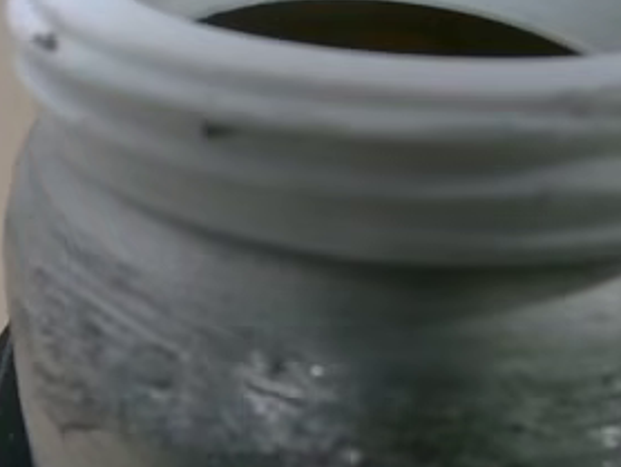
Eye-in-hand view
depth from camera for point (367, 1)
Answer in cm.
6.7 cm
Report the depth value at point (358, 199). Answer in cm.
6.9 cm
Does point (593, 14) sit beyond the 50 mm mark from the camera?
Yes
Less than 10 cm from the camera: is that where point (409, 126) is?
Yes
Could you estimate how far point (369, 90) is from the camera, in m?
0.068 m
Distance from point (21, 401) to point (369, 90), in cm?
3.7 cm
